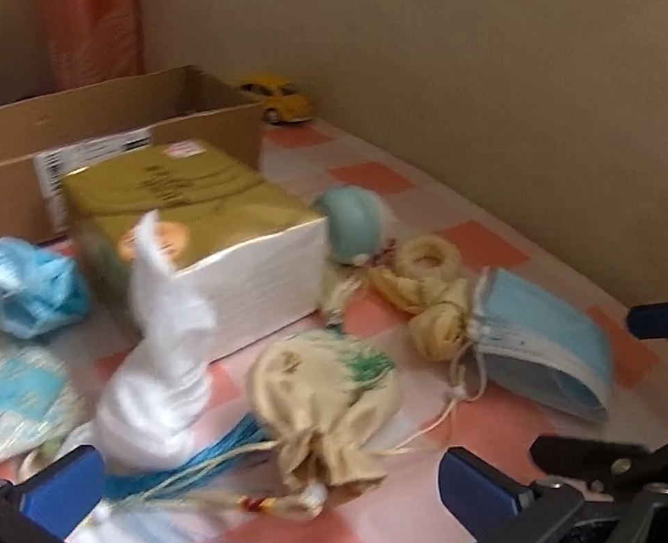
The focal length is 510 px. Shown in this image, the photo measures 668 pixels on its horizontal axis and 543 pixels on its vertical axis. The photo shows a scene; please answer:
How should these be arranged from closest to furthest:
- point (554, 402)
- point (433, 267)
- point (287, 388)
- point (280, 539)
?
1. point (280, 539)
2. point (287, 388)
3. point (554, 402)
4. point (433, 267)

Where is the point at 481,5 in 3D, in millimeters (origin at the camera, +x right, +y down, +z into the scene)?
(115, -201, 340)

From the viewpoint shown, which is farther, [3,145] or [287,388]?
[3,145]

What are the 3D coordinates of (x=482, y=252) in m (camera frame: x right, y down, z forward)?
(0.099, -0.014, 0.335)

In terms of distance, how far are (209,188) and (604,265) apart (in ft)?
0.875

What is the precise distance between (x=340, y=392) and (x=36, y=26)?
4.095 ft

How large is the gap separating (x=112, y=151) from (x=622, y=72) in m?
0.329

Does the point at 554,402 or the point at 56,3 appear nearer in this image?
the point at 554,402

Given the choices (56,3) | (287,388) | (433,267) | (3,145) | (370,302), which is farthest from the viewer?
(56,3)

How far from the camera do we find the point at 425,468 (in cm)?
19.8

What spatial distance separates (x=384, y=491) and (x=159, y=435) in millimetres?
89

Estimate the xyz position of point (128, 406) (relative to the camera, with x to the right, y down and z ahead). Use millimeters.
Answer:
(-71, 46, 164)

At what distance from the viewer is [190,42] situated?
70.5cm

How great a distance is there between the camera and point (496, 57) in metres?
0.348

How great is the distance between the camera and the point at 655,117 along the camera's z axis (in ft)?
0.877

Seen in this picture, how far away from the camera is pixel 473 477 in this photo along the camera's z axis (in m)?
0.113

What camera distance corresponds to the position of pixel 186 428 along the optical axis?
0.178m

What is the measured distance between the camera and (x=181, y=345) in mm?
169

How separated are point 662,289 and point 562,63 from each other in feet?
0.536

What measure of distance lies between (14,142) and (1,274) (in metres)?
0.241

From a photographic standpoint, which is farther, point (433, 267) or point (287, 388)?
point (433, 267)

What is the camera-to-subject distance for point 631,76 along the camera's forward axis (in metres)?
0.271

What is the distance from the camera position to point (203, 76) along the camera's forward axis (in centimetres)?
41.7
